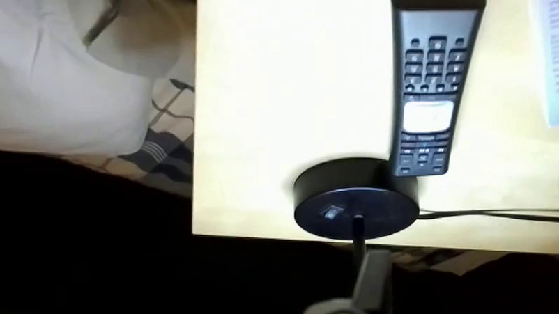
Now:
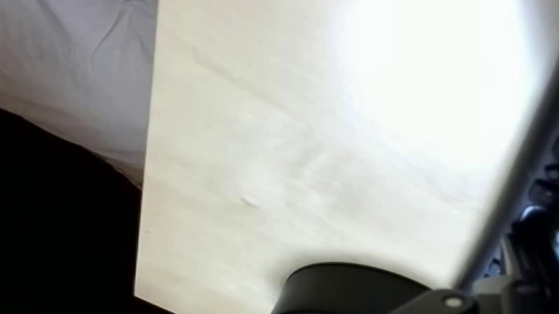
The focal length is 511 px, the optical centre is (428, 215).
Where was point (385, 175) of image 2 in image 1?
[333, 108]
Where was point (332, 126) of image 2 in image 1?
[299, 94]
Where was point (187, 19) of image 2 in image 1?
[211, 69]
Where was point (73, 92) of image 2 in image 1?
[24, 111]
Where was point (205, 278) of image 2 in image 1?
[242, 203]
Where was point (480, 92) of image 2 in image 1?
[366, 58]
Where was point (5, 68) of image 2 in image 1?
out of view
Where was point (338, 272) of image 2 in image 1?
[324, 168]
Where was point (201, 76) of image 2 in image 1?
[222, 92]
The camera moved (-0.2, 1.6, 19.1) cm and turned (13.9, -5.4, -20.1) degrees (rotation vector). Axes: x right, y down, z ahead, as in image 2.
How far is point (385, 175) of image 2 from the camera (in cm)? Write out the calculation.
Match in image 1: (333, 108)
Lens distortion: small
Without the rotation = (333, 108) rotated by (-13.9, 5.4, 20.1) degrees = (403, 215)
Disparity in y = 215 - 175 = 40 px
Pixels from centre = 215 - 215 = 0 px
Depth = (focal length * move down - pixels from centre * move ahead) / disparity = (511 * 1.6 - 0 * 19.1) / 40 = (817.6 - 0) / 40 = 817.6 / 40 = 20.4 cm
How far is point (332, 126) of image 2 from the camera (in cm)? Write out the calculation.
Match in image 1: (299, 94)
Lens distortion: small
Without the rotation = (299, 94) rotated by (-13.9, 5.4, 20.1) degrees = (378, 192)
Disparity in y = 192 - 126 = 66 px
Pixels from centre = 192 - 215 = -23 px
Depth = (focal length * move down - pixels from centre * move ahead) / disparity = (511 * 1.6 - (-23) * 19.1) / 66 = (817.6 - (-439.3)) / 66 = 1256.9 / 66 = 19.0 cm
